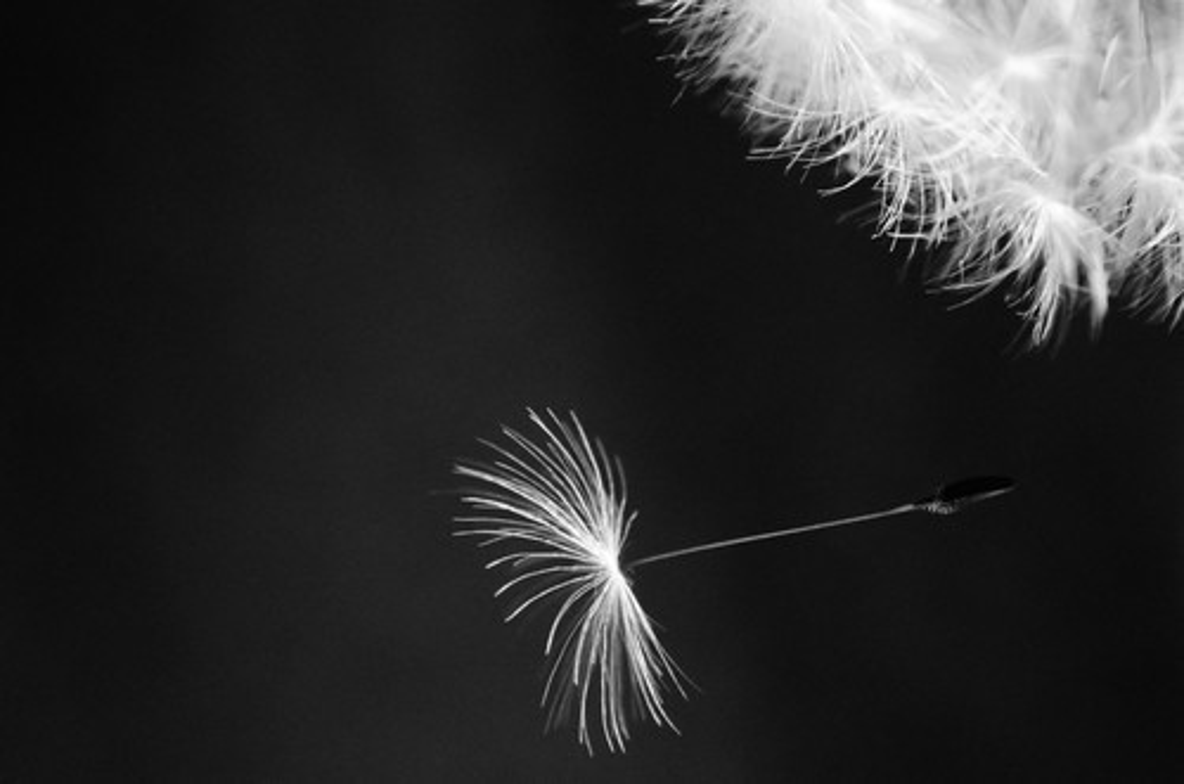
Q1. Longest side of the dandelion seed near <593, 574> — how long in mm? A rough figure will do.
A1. 17mm

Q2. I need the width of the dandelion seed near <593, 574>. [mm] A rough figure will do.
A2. 9mm

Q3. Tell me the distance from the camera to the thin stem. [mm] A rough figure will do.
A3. 54mm

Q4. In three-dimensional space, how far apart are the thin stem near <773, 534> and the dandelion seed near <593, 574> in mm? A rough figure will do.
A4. 5mm

